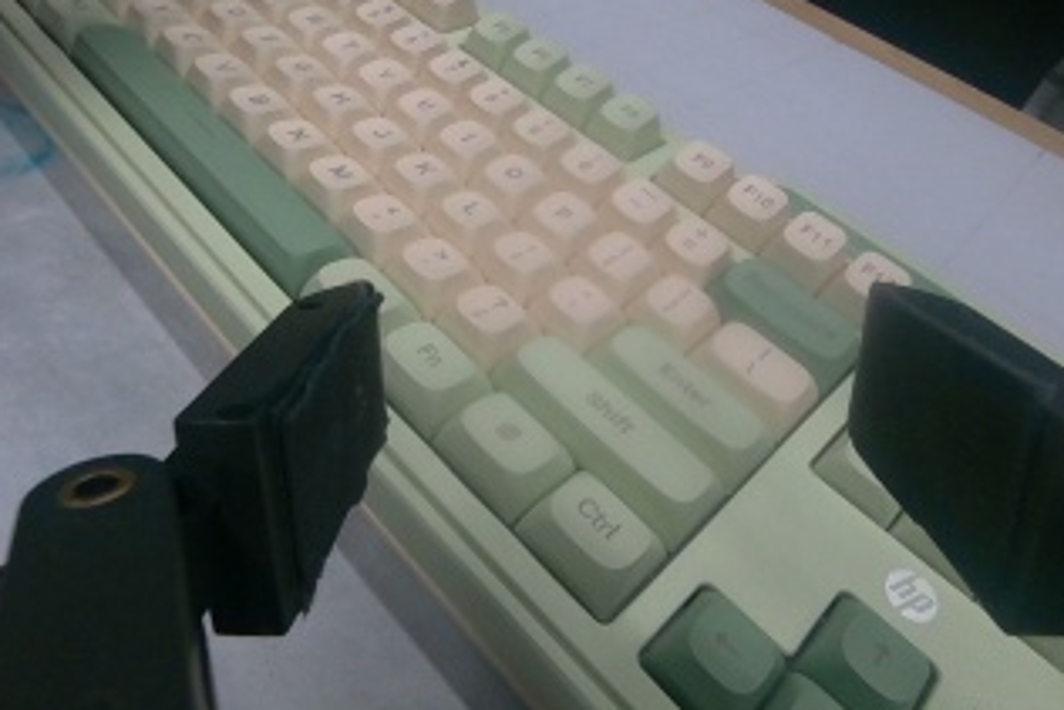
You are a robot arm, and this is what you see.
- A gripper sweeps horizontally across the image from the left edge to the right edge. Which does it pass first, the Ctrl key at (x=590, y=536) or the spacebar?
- The spacebar.
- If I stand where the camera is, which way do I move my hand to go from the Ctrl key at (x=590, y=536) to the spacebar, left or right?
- Left.
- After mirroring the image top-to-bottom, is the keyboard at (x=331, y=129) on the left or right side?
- Left.
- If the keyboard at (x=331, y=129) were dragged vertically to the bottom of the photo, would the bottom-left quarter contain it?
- Yes.
